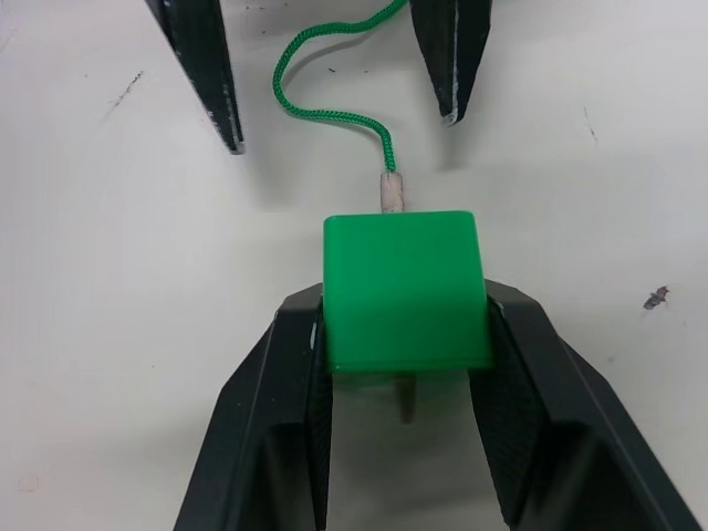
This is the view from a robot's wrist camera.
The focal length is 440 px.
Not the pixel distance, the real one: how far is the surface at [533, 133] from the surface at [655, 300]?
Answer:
about 51 millimeters
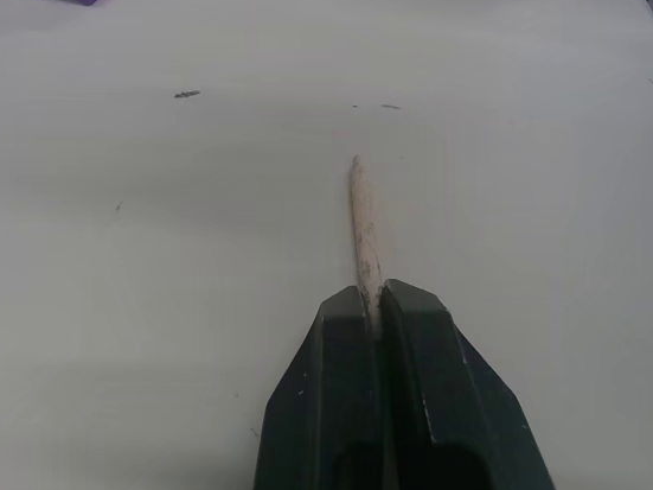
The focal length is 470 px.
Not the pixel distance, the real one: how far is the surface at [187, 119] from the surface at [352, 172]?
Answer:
about 51 millimeters
